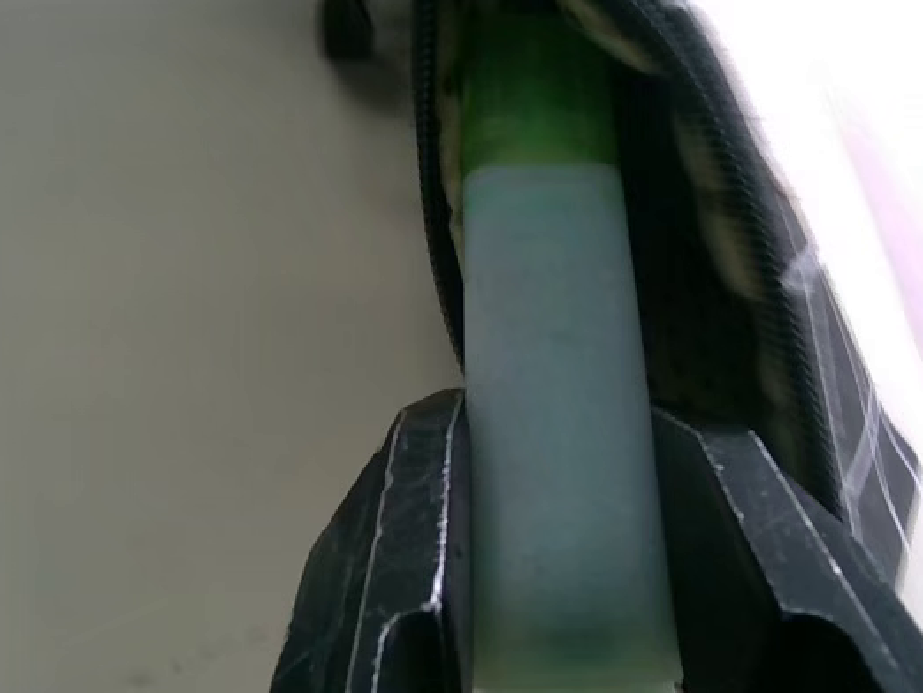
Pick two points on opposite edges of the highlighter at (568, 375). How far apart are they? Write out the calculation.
Real size ≈ 2.3 cm
Opposite edges: (465, 379), (643, 373)
Apparent size = sqrt((643 - 465)^2 + (379 - 373)^2) = 178 px
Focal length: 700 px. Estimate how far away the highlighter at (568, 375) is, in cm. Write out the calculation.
Depth = focal length * real size / apparent size = 700 * 2.3 / 178 = 9.0 cm
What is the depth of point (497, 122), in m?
0.102
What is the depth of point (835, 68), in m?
0.270
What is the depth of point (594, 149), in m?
0.099
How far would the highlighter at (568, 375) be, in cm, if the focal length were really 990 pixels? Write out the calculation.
Depth = focal length * real size / apparent size = 990 * 2.3 / 178 = 12.8 cm
